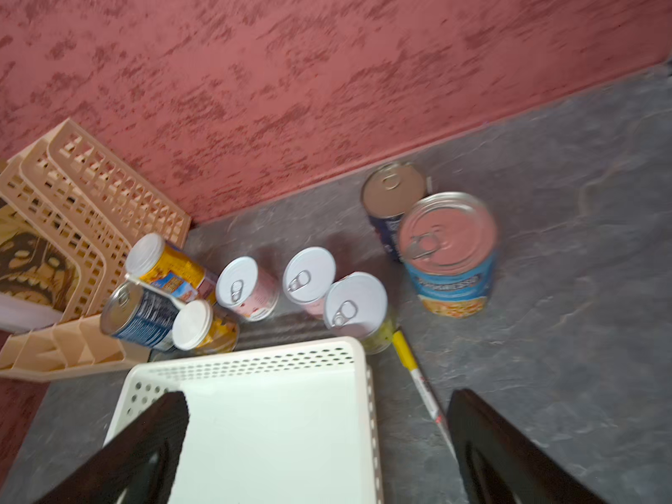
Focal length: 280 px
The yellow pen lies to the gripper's right.
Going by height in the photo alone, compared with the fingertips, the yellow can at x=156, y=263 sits higher.
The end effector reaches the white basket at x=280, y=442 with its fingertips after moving 4.1 centimetres left, 26.1 centimetres down and 14.5 centimetres forward.
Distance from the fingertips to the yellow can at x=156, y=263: 38.9 centimetres.
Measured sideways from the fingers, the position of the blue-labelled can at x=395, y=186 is 9.0 centimetres right.
